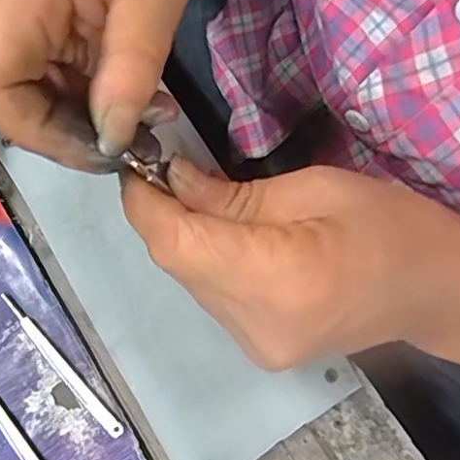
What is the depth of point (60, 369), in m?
0.270
